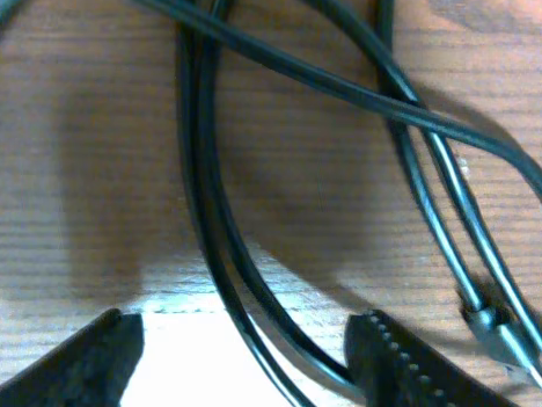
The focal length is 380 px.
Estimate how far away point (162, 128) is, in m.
0.098
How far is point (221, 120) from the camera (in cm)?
10.0
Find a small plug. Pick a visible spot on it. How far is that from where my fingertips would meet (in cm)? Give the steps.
Where the fingertips would meet: pixel (242, 332), depth ≈ 9.5 cm
Small plug: pixel (499, 333), depth ≈ 12.2 cm
Forward = object depth - fingertip depth = 12.2 - 9.5 = 2.7 cm
Right of the fingertips ≈ 8.4 cm
Down from the fingertips ≈ 1.0 cm
Total distance = √(forward² + right² + down²) = √(2.7² + 8.4² + 1.0²) = 8.9 cm
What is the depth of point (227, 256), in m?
0.107
